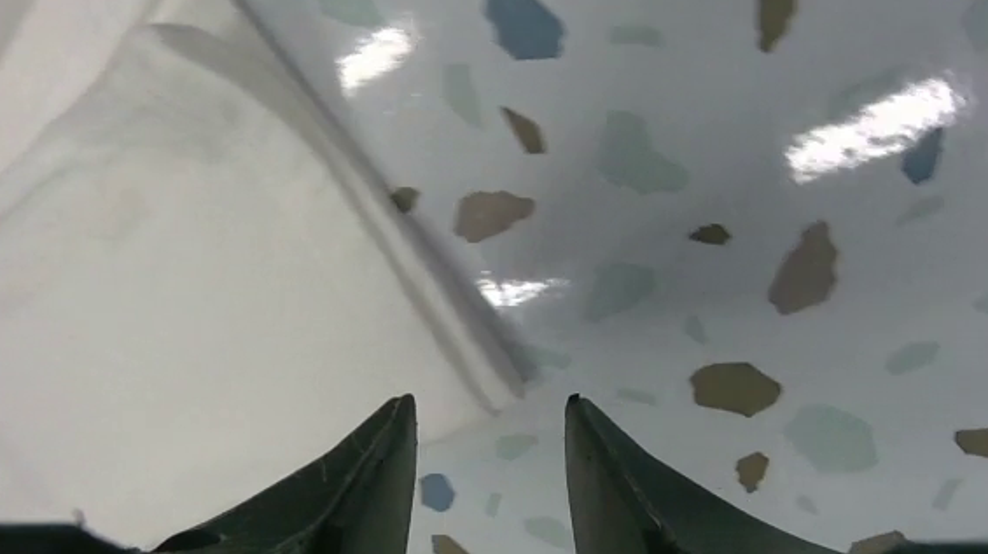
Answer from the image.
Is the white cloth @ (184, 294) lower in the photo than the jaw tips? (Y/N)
N.
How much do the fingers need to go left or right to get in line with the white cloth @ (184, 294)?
Left: 0.091 m.
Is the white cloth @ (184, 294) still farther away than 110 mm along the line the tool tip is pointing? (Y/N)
N.
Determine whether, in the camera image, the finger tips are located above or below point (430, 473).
Above.
